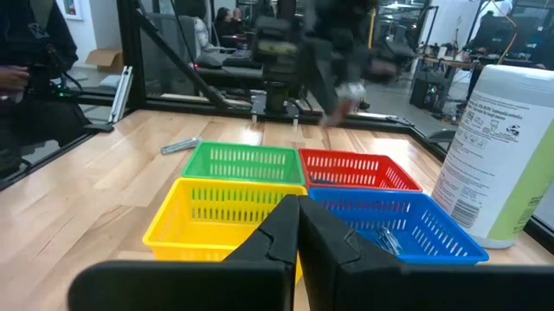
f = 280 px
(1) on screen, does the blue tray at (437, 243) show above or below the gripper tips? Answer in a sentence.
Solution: In the photo, the blue tray at (437, 243) is below the gripper tips.
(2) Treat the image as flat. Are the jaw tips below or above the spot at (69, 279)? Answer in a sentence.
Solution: In the image, the jaw tips are above the spot at (69, 279).
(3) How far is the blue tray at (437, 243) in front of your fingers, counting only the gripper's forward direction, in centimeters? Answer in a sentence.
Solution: Along the tool axis, the blue tray at (437, 243) sits beyond the tool tip by 15.8 cm.
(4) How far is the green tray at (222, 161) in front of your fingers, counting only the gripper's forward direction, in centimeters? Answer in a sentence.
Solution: Along the tool axis, the green tray at (222, 161) sits beyond the tool tip by 31.5 cm.
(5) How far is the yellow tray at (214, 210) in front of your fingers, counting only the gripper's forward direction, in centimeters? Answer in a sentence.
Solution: Along the tool axis, the yellow tray at (214, 210) sits beyond the tool tip by 20.0 cm.
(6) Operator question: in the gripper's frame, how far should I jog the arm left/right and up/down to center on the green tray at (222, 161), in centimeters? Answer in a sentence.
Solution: Aligning the claw with the green tray at (222, 161) in the gripper's frame takes 9.4 cm left and 10.4 cm down.
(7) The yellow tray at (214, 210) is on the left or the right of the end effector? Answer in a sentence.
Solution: The side of the gripper that the yellow tray at (214, 210) is on is the left.
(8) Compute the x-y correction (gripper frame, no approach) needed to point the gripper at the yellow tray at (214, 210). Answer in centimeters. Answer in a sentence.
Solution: To center the yellow tray at (214, 210) on the tool axis, the gripper moves 8.4 cm left and 12.4 cm down.
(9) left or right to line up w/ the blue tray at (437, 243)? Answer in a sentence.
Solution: Horizontally, the blue tray at (437, 243) is offset from the gripper to the right.
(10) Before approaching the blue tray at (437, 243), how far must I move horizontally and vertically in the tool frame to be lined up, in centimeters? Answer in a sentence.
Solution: The alignment correction needed for the blue tray at (437, 243) in the gripper's frame is 16.8 cm right and 14.0 cm down.
